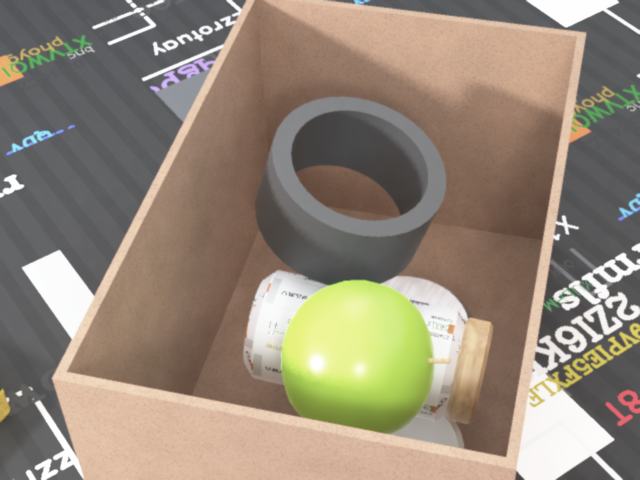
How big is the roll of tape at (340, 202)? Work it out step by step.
Real span ~ 10.7 cm
Endpoints: (304, 275), (388, 107)
Span in pixels = sqrt((388 - 304)**2 + (275 - 107)**2) = 188 px
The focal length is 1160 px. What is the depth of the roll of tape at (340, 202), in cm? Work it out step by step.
Distance = focal length * real span / span in pixels = 1160 * 10.7 / 188 = 66.0 cm
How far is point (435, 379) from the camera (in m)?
0.60
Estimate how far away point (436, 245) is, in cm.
78.1
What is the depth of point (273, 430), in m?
0.49
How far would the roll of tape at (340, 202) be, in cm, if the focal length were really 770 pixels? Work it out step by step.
Distance = focal length * real span / span in pixels = 770 * 10.7 / 188 = 43.8 cm
